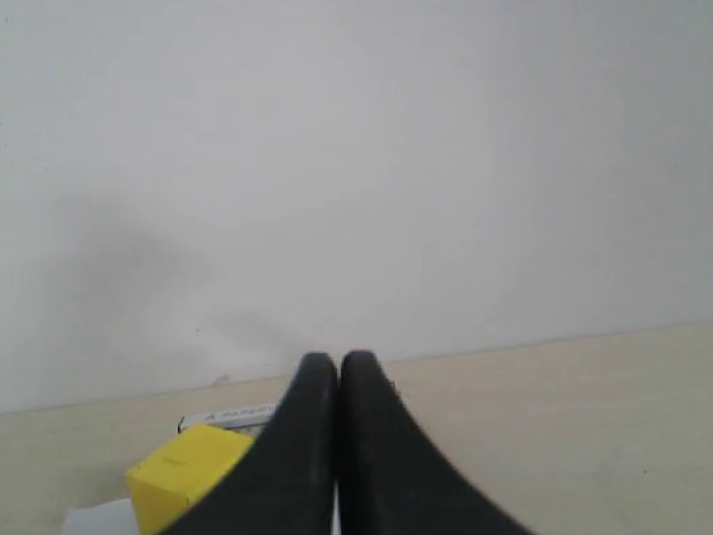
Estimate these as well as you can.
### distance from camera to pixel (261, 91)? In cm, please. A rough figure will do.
roughly 63 centimeters

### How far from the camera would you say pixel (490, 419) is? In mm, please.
roughly 595 millimeters

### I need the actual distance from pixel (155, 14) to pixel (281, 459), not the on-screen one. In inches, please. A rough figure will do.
roughly 24 inches

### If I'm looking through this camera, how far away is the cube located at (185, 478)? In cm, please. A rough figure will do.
roughly 41 centimeters

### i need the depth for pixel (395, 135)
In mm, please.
roughly 641 millimeters

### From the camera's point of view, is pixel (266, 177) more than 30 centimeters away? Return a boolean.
true

